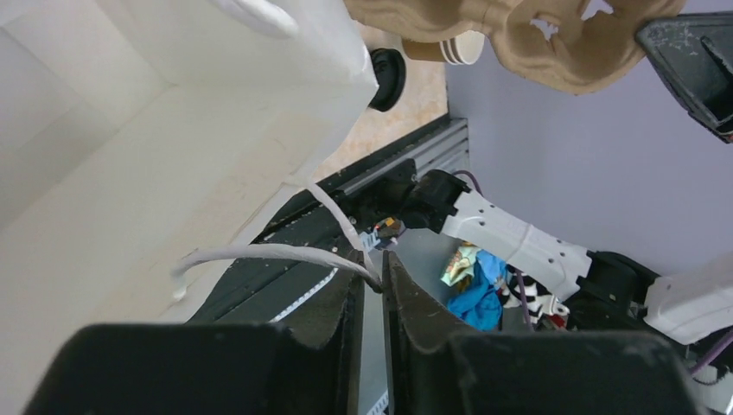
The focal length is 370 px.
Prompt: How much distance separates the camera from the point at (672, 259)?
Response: 26.7 inches.

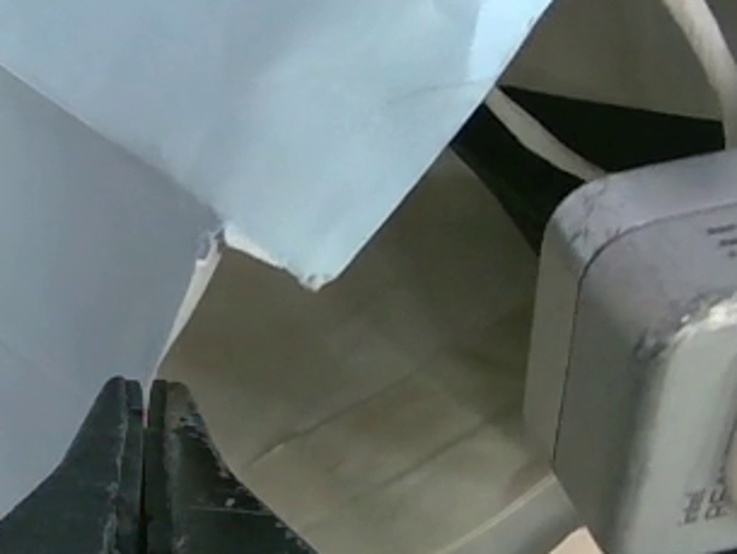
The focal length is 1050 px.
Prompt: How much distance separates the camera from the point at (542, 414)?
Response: 5.3 inches.

